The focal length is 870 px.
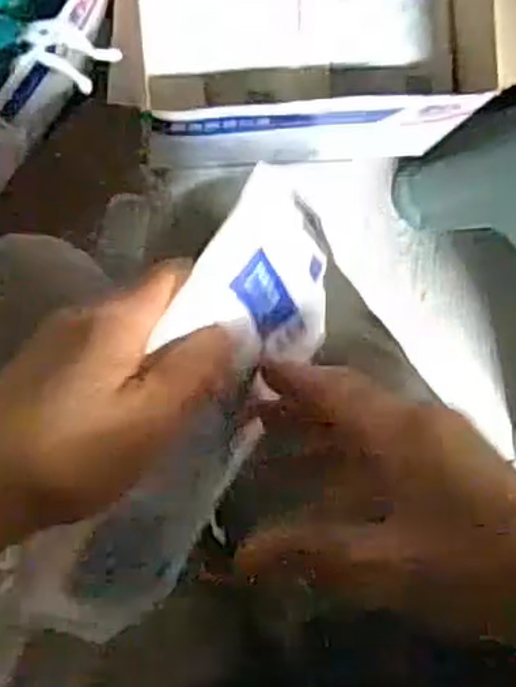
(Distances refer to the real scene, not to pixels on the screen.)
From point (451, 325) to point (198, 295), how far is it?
695mm

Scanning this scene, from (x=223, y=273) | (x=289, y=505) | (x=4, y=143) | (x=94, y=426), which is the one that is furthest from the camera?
(x=4, y=143)

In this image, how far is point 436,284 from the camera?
97.8cm

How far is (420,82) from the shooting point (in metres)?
0.71

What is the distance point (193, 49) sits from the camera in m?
0.70

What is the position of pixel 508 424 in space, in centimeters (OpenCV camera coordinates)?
(28.1, 9.1, 98.7)

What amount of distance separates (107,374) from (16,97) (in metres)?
0.38

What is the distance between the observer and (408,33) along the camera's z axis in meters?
0.72

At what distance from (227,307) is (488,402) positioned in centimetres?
70.8

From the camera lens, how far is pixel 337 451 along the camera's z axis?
1.306 ft

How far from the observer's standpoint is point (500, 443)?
3.265 feet

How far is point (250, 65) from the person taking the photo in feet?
2.33

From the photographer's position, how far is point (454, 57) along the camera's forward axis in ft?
2.35

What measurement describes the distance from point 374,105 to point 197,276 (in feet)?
1.20

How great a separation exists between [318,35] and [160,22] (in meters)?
0.13

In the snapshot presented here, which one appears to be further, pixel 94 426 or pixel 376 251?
pixel 376 251

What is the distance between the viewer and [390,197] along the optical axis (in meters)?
0.97

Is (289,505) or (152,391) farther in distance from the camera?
(289,505)

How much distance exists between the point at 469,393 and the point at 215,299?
0.71m

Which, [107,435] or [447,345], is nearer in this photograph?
[107,435]

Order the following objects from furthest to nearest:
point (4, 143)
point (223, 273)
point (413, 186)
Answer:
1. point (413, 186)
2. point (4, 143)
3. point (223, 273)

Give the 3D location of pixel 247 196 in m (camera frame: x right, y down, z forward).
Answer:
(-0.004, -0.058, 0.338)

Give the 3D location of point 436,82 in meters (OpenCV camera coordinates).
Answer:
(0.146, -0.214, 0.715)
